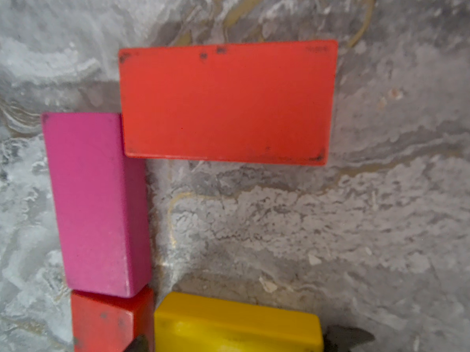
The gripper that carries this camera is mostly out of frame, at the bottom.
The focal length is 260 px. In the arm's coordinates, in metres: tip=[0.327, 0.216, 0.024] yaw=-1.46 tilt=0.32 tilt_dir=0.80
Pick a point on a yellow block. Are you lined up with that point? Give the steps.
Yellow block: at (235, 351)
Spot straight below the gripper: (238, 351)
Error right in the image ≈ 0.001 m
Error up in the image ≈ 0.006 m
Image right, in the arm's axes = (cos(yaw), sin(yaw)) = (cos(-1.46), sin(-1.46)) = (0.111, -0.994)
Image up, in the arm's axes = (-sin(yaw), cos(yaw)) = (0.994, 0.111)
Move = error right × image right + error up × image up = 0.001 × (0.111, -0.994) + 0.006 × (0.994, 0.111) = (0.006, 0.000) m
New position = tip + move = (0.327, 0.216) + (0.006, 0.000) = (0.333, 0.216) m
Distance to move = √(0.006² + 0.000²) = 0.006 m
Lined up (within 0.02 m)? 0.006 < 0.02, so yes
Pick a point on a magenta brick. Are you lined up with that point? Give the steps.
Magenta brick: at (96, 177)
Spot straight below the gripper: (238, 351)
Error right in the image ≈ -0.046 m
Error up in the image ≈ 0.057 m
Image right, in the arm's axes = (cos(yaw), sin(yaw)) = (cos(-1.46), sin(-1.46)) = (0.111, -0.994)
Image up, in the arm's axes = (-sin(yaw), cos(yaw)) = (0.994, 0.111)
Move = error right × image right + error up × image up = -0.046 × (0.111, -0.994) + 0.057 × (0.994, 0.111) = (0.052, 0.052) m
New position = tip + move = (0.327, 0.216) + (0.052, 0.052) = (0.379, 0.268) m
Distance to move = √(0.052² + 0.052²) = 0.074 m
Lined up (within 0.02 m)? 0.074 ≥ 0.02, so no
